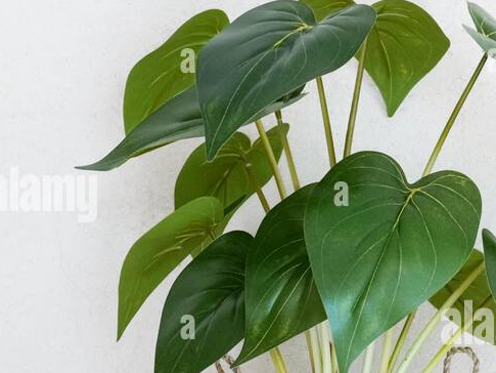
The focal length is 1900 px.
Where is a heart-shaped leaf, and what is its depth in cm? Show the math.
Pixel: (385, 242)
Endpoints: (340, 370), (433, 173)
Size in pixels = sqrt((433 - 340)^2 + (370 - 173)^2) = 218 px
Physical size ≈ 13.7 cm
Distance = focal length * physical size / size in pixels = 1900 * 13.7 / 218 = 119.4 cm
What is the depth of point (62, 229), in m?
1.53
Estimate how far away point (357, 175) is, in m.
1.23
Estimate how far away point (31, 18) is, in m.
1.52
